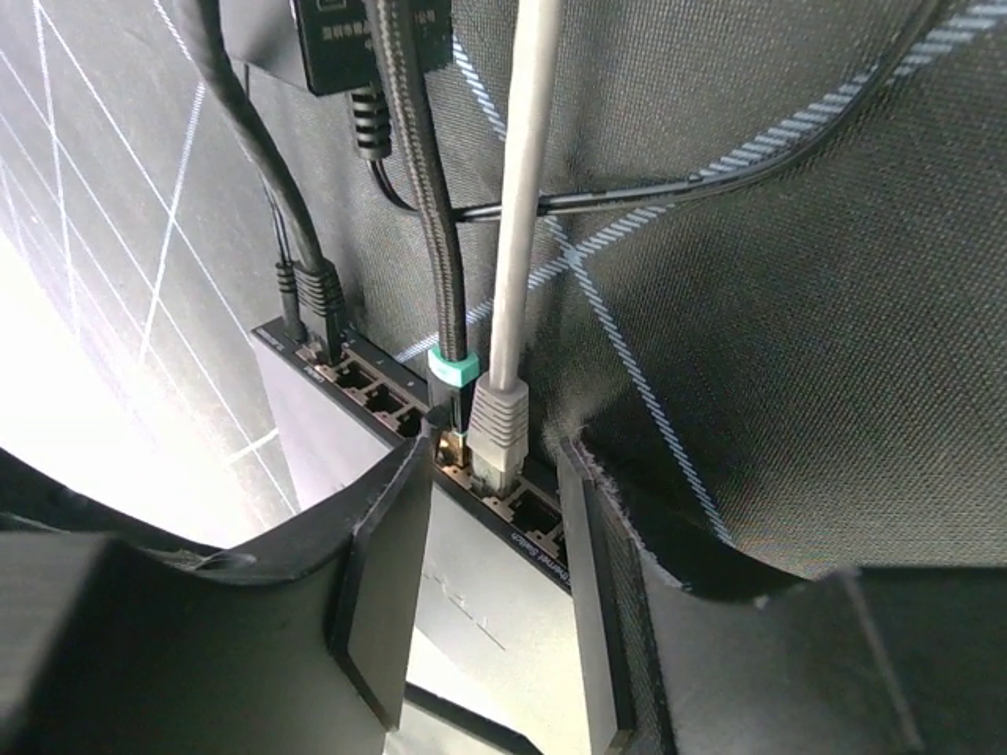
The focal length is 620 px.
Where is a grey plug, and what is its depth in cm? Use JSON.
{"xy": [501, 422], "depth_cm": 14.0}
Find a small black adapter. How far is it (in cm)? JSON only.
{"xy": [339, 43], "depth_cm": 10.2}
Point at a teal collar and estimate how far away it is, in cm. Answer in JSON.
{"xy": [453, 367], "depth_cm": 14.1}
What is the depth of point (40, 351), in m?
0.81
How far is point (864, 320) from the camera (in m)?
0.09
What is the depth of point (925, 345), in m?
0.09
